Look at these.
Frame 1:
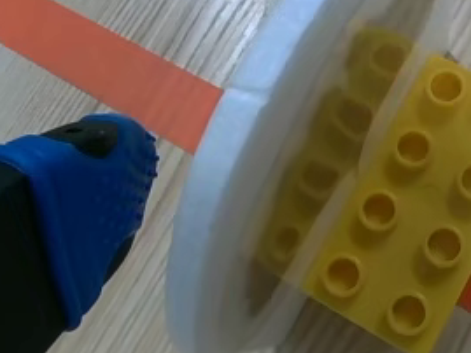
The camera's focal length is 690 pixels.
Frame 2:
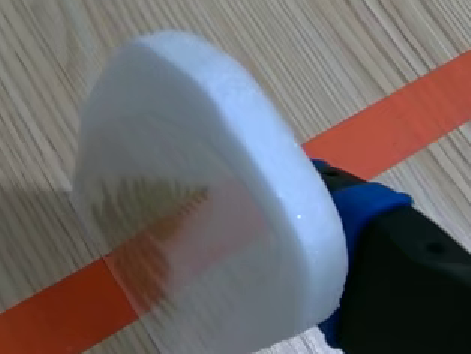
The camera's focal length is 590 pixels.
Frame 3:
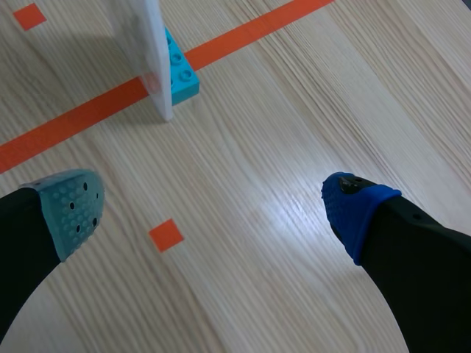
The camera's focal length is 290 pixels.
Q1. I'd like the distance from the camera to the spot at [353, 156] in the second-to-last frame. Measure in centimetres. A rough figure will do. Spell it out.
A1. twenty centimetres

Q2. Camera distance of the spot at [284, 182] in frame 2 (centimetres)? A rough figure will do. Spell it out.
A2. eight centimetres

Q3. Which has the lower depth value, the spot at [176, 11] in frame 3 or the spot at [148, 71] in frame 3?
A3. the spot at [148, 71] in frame 3

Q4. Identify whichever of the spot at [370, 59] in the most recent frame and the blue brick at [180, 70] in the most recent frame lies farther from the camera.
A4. the spot at [370, 59] in the most recent frame

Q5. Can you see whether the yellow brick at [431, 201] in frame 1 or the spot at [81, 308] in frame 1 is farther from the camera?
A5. the yellow brick at [431, 201] in frame 1

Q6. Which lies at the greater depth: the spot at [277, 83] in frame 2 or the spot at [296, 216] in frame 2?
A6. the spot at [277, 83] in frame 2

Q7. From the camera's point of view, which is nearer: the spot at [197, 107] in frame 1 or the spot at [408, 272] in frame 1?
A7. the spot at [408, 272] in frame 1

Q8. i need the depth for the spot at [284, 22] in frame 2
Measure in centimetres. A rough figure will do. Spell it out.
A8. twenty-one centimetres

